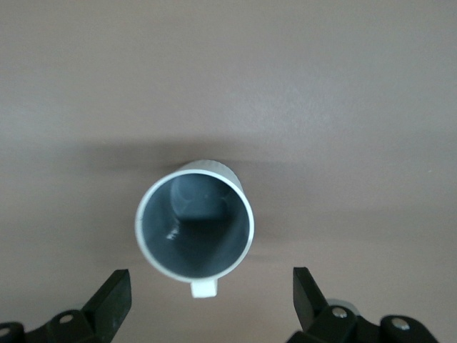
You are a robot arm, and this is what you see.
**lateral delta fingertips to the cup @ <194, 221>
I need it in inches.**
left: 1.0 in

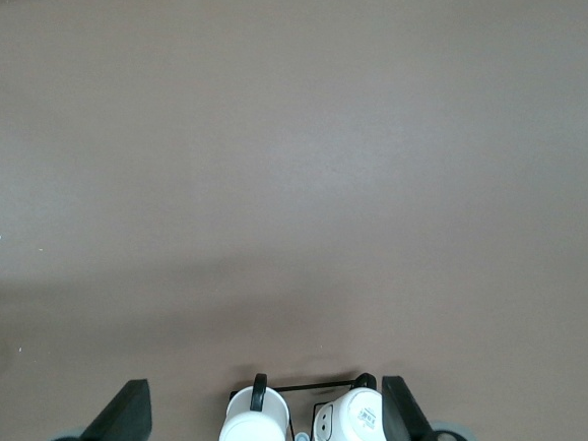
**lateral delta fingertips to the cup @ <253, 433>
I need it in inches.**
left: 1.6 in

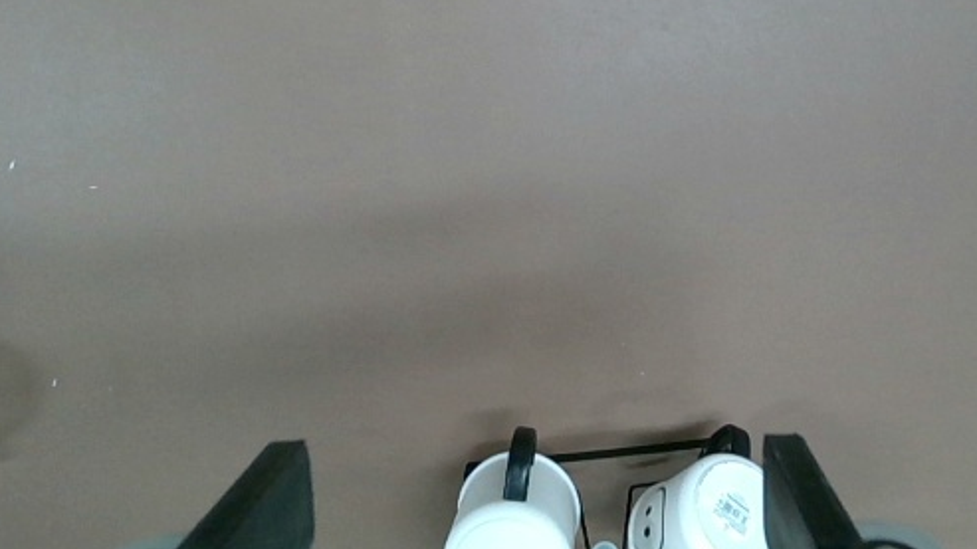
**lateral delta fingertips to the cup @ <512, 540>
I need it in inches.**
left: 1.6 in

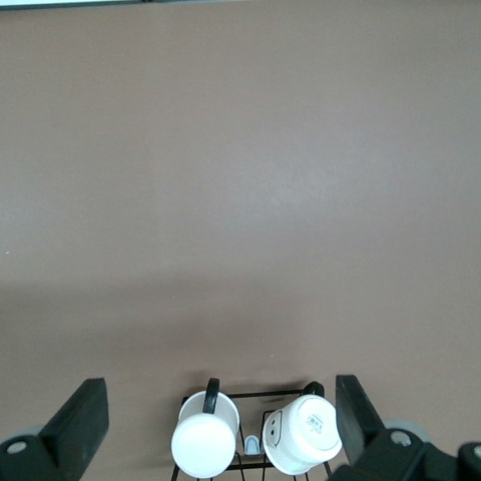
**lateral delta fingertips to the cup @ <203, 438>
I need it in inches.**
left: 1.9 in

